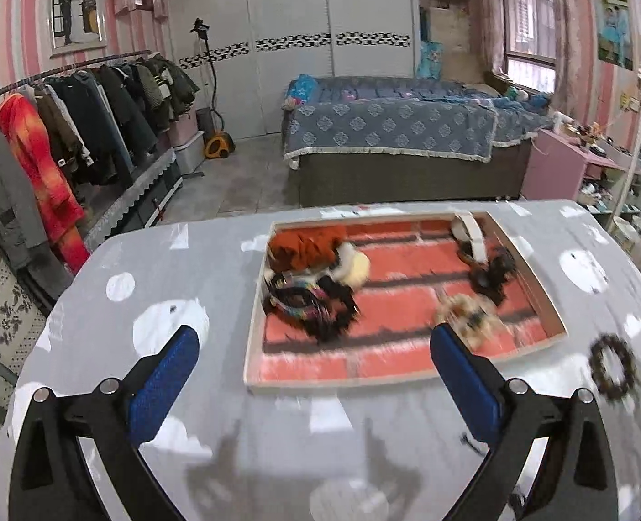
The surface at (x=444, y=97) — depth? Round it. It's about 2.1 metres away.
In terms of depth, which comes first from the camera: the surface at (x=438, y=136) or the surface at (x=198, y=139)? The surface at (x=438, y=136), by the look of it.
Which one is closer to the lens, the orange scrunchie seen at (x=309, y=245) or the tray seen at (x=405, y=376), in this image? The closer one is the tray.
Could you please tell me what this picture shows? A two-fingered gripper with blue pads reaches over a table holding a brick-patterned tray of hair accessories, with a bedroom behind it.
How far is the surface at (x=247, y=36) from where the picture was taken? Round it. I'd estimate 2.4 metres.
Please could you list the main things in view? Gripper, table, tray, hair accessories, clothes rack, bed, pink desk, window
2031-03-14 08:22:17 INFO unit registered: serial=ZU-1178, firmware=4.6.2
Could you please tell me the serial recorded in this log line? ZU-1178
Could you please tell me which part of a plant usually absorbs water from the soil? The roots
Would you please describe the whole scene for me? A bedroom has a bed with a blue patterned cover, a rack of hanging clothes on the left and pink striped walls. In the foreground, a table with a grey and white covering holds a shallow tray of hair ties and similar items. Two black gripper fingers with blue pads extend in from the bottom of the view.
